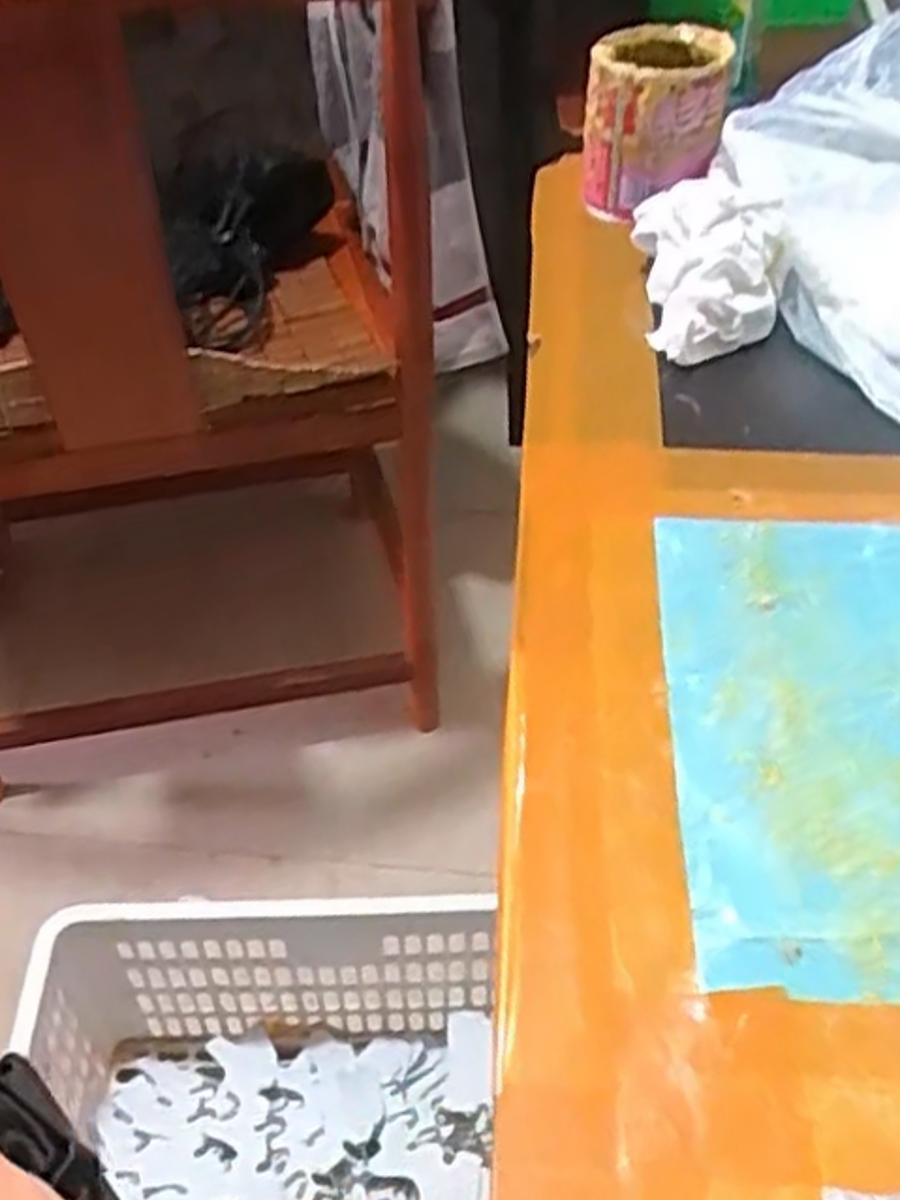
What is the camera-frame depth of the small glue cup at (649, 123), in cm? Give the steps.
Opposite edges: (630, 28), (630, 223)
True size across the line of sight: about 9.2 cm
Apparent size = 223 - 28 = 195 px
Focal length: about 1110 px
Depth = focal length * true size / apparent size = 1110 * 9.2 / 195 = 52.4 cm
